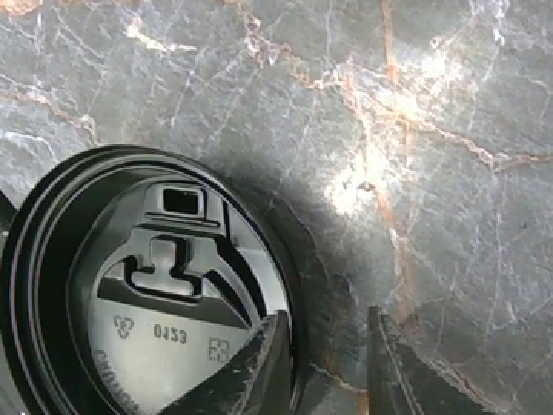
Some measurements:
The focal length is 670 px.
Q1. How far is the surface at (367,192) located from the surface at (99,49)? Use a full sentence.
A1. The actual distance between the surface at (367,192) and the surface at (99,49) is close to 9.4 cm.

Q2. How far is the surface at (458,112) located from the surface at (363,16)? Use a full sentence.
A2. The actual distance between the surface at (458,112) and the surface at (363,16) is close to 3.4 cm.

Q3. How far is the surface at (390,169) located from the surface at (105,89)? Use a full sentence.
A3. The actual distance between the surface at (390,169) and the surface at (105,89) is close to 9.1 cm.

